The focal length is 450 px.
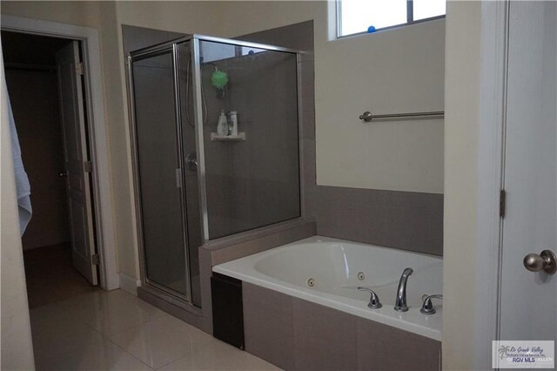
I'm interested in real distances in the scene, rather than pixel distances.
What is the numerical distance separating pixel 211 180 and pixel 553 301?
81.3 inches

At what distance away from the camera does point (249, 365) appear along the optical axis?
240 centimetres

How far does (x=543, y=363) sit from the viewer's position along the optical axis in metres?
1.41

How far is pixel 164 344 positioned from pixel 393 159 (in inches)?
71.5

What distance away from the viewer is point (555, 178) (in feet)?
4.33

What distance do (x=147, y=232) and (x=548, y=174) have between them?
279 centimetres

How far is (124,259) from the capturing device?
358 centimetres

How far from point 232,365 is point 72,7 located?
2.78 m

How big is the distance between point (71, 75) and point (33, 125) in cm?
190

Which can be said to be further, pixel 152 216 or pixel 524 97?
pixel 152 216

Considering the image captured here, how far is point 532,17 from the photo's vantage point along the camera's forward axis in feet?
4.35

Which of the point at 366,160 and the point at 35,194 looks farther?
the point at 35,194

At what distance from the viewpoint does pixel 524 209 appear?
1.38 metres

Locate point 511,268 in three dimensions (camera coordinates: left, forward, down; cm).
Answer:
(-73, 141, 26)

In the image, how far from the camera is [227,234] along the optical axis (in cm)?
298

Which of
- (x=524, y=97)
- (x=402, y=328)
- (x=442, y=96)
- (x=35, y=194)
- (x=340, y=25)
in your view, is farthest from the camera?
(x=35, y=194)

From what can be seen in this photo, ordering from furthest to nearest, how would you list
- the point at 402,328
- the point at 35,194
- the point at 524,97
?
the point at 35,194
the point at 402,328
the point at 524,97

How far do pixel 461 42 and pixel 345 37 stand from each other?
1.71m

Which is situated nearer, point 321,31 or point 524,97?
point 524,97

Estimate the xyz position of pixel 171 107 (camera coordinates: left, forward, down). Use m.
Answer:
(0.74, 3.07, -0.54)

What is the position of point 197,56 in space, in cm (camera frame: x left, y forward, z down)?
(50, 276, -80)

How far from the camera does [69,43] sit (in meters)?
3.54

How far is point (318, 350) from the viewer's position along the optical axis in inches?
84.4
